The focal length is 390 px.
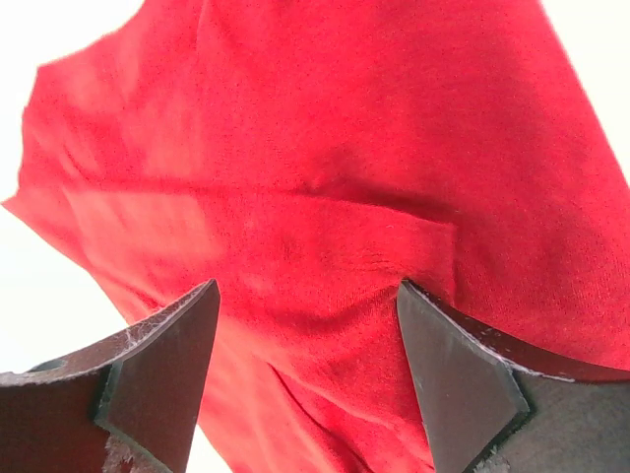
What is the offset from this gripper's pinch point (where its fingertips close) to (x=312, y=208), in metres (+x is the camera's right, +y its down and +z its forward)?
(0.002, -0.032, 0.001)

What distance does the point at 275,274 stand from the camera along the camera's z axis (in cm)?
16.3

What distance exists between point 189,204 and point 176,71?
0.057 metres

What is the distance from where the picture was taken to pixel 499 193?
4.78 inches

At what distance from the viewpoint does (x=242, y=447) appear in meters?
0.227

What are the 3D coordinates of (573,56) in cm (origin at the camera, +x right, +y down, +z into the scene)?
(7.1, -5.0, 10.4)

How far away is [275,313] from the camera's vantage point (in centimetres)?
16.5

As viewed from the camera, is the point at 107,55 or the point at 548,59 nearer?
the point at 548,59

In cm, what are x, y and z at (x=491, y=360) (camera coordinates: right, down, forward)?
(3.5, 2.4, 7.5)

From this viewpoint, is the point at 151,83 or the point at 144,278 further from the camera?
the point at 144,278

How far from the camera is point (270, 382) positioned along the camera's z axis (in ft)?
0.634

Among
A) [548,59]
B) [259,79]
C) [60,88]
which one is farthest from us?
[60,88]

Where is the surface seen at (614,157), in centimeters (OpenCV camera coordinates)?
(8.4, -2.2, 10.6)

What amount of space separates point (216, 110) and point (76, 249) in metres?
0.140

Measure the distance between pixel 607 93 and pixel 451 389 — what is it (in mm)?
90

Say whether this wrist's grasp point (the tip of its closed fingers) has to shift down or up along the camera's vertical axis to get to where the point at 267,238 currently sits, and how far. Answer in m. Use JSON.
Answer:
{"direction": "up", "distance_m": 0.020}

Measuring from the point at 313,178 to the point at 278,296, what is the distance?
0.052m

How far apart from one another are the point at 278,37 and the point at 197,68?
3.9 cm

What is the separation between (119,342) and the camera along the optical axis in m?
0.089

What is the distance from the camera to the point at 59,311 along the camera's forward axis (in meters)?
0.268

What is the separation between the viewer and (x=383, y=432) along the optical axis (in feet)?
0.559

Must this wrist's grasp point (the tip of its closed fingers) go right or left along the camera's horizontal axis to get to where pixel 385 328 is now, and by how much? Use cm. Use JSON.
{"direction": "right", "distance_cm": 3.0}

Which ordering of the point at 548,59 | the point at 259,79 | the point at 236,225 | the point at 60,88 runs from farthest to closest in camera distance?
the point at 60,88, the point at 236,225, the point at 259,79, the point at 548,59

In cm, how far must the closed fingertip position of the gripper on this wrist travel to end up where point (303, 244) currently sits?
1.9

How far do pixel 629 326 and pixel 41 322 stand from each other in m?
0.347

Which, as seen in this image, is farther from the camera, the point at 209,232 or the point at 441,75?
the point at 209,232

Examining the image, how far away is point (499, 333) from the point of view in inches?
3.68
